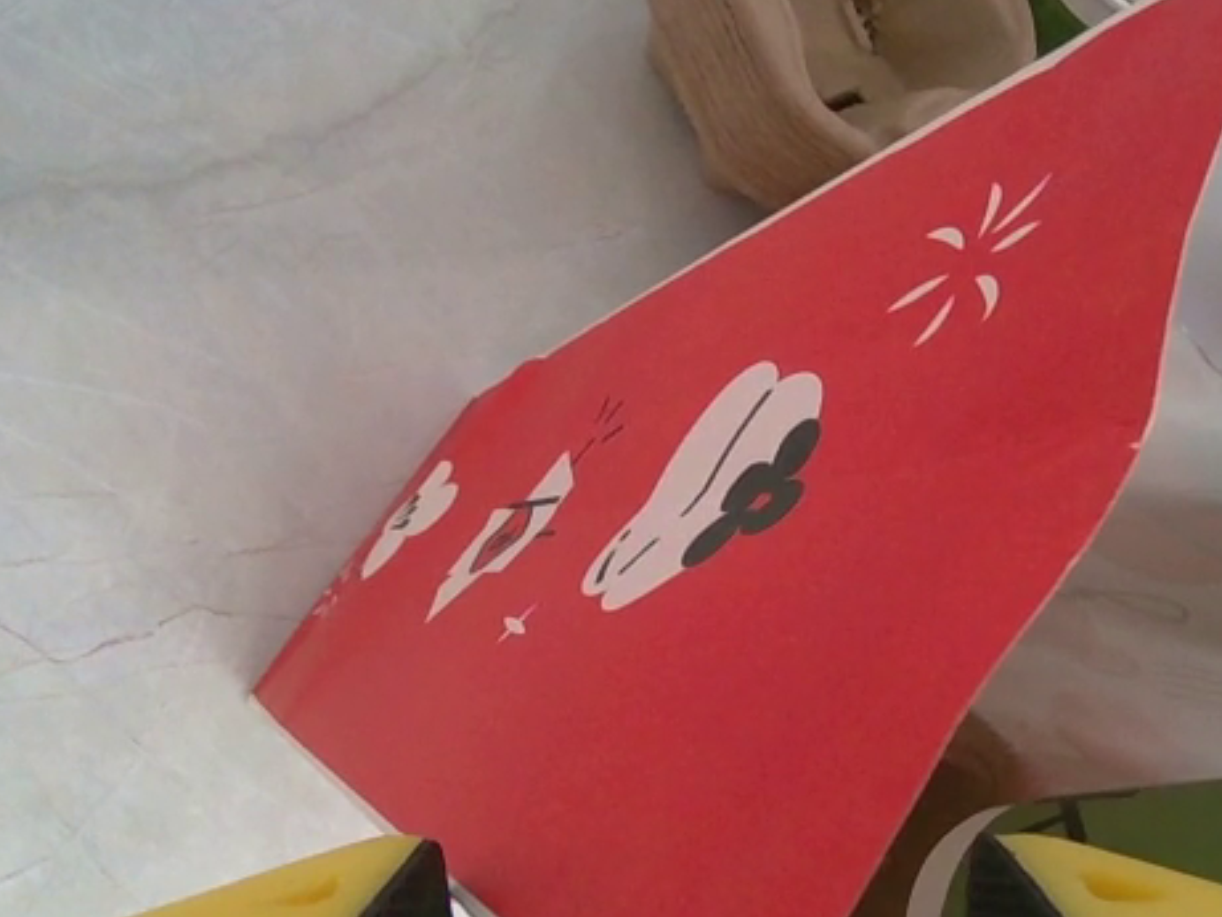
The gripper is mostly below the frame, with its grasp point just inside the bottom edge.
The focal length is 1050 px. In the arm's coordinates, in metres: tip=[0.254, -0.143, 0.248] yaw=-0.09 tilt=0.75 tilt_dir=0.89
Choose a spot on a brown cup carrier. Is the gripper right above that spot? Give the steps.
Brown cup carrier: at (836, 1)
Going straight down, the gripper lands at: (709, 890)
Error right in the picture ≈ 0.140 m
Error up in the picture ≈ 0.233 m
Picture right, in the arm's axes = (cos(yaw), sin(yaw)) = (cos(-0.09), sin(-0.09)) = (0.996, -0.090)
Picture up, in the arm's axes = (-sin(yaw), cos(yaw)) = (0.090, 0.996)
Move = error right * picture right + error up * picture up = 0.140 * (0.996, -0.090) + 0.233 * (0.090, 0.996) = (0.160, 0.219) m
Target = tip + move = (0.254, -0.143) + (0.160, 0.219) = (0.414, 0.076) m
Length of the move = sqrt(0.160^2 + 0.219^2) = 0.271 m
Lined up (within 0.02 m)? 0.271 >= 0.02, so no
